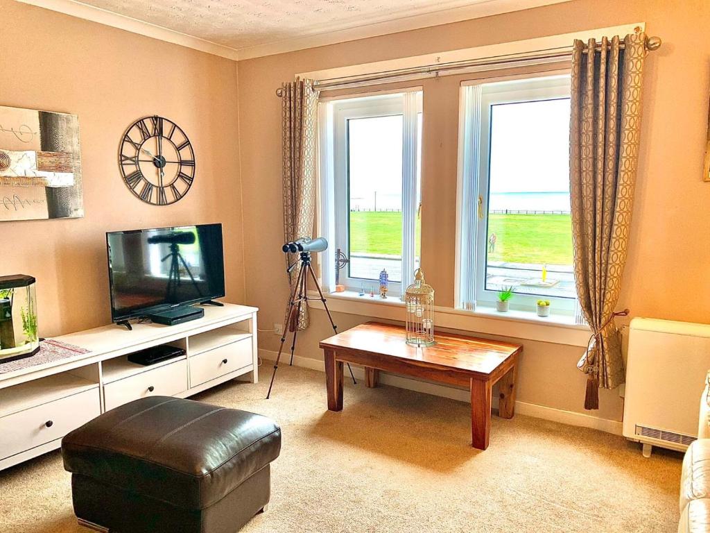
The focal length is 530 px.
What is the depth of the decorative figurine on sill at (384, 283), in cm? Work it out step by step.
Edges: (384, 268), (384, 298)
Real size: about 22.9 cm
Size in pixels = 298 - 268 = 30 px
Distance from the camera = focal length * real size / size in pixels = 530 * 22.9 / 30 = 404.6 cm
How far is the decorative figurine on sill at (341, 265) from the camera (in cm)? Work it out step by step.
Edges: (339, 248), (339, 290)
Real size: about 33.7 cm
Size in pixels = 290 - 248 = 42 px
Distance from the camera = focal length * real size / size in pixels = 530 * 33.7 / 42 = 425.3 cm
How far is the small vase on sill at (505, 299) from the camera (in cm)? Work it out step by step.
Edges: (506, 287), (503, 312)
Real size: about 16.1 cm
Size in pixels = sqrt((506 - 503)^2 + (312 - 287)^2) = 25 px
Distance from the camera = focal length * real size / size in pixels = 530 * 16.1 / 25 = 341.3 cm
